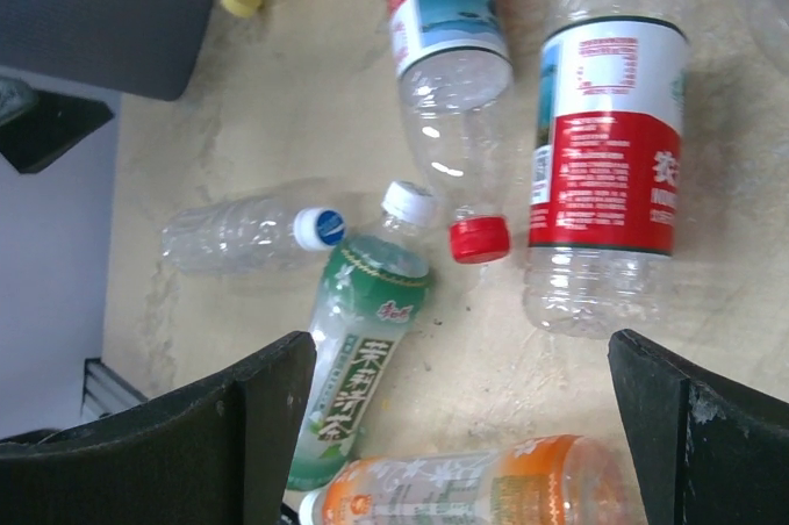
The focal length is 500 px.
From the camera's viewpoint, is the gripper to the left of the label? Return JSON.

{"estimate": true}

Down or up in the picture: which way must the orange bottle go to end up at the label? Return JSON.

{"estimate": "up"}

Which way do you shift the gripper sideways to widen the gap between it and the orange bottle? Return JSON.

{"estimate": "left"}

